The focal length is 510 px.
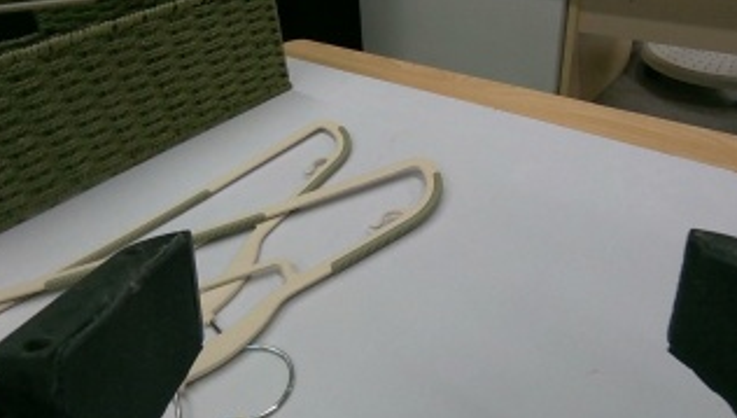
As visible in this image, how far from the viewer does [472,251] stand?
1.065 feet

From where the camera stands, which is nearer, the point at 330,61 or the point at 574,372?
the point at 574,372

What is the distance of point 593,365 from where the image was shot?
247mm

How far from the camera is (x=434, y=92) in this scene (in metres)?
0.560

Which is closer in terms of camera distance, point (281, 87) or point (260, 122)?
point (260, 122)

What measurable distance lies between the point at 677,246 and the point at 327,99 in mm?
358

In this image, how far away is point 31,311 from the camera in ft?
1.088

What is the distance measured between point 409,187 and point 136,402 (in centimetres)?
32.8

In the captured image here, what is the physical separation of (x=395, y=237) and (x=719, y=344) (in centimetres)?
26.4

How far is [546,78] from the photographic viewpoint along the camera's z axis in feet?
5.005

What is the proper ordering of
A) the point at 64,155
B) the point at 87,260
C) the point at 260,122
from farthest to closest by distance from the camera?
1. the point at 260,122
2. the point at 64,155
3. the point at 87,260

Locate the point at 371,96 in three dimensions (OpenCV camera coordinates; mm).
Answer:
(4, -116, 529)

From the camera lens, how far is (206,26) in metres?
0.472

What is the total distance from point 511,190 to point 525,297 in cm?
10.6

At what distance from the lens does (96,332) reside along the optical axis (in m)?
0.065

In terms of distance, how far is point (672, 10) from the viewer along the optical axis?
1242mm

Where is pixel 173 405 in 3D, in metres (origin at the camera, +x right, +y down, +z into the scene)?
(-0.099, 0.100, 0.261)

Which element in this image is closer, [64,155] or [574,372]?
[574,372]

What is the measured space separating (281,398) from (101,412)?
201mm

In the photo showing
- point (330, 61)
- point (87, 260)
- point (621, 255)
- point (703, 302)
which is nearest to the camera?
point (703, 302)

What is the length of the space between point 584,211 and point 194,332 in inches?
12.17

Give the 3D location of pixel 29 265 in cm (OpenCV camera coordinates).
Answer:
(-24.2, 4.0, 36.9)

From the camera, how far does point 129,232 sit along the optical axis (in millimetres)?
387
